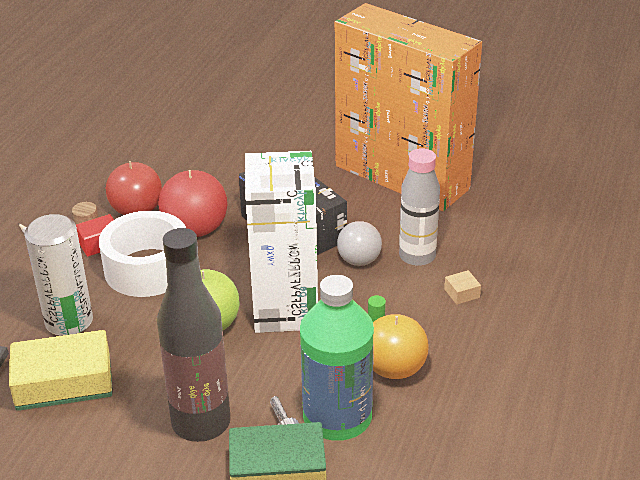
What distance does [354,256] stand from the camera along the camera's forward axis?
50.11 inches

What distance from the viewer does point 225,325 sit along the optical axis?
3.899ft

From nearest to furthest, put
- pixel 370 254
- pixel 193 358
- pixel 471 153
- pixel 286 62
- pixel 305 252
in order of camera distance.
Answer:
pixel 193 358
pixel 305 252
pixel 370 254
pixel 471 153
pixel 286 62

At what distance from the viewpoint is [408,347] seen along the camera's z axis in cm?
111.4

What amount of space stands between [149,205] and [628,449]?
2.091ft

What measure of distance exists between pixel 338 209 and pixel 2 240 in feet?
1.37

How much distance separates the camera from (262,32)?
5.839ft

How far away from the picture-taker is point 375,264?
51.32 inches

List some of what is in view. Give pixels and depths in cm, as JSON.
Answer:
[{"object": "ball", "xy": [359, 243], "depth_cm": 126.7}]

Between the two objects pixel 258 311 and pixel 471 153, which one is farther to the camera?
pixel 471 153

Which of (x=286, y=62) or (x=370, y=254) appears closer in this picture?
(x=370, y=254)

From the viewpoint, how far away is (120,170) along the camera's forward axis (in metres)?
1.36

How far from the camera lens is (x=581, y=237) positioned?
4.393 feet

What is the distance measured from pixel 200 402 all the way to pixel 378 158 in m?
0.48

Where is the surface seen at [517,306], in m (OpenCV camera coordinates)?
(0.223, 0.075, 1.240)

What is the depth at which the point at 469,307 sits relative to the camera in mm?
1240

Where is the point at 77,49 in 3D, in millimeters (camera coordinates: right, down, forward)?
(-384, -302, 1743)

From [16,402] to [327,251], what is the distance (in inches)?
16.08
